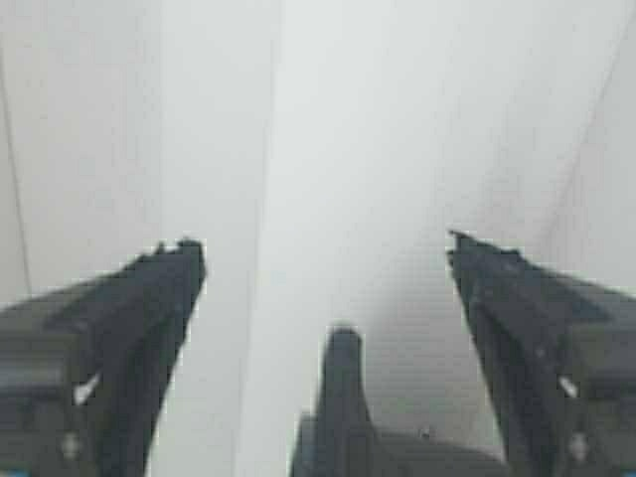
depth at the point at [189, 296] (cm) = 11.2
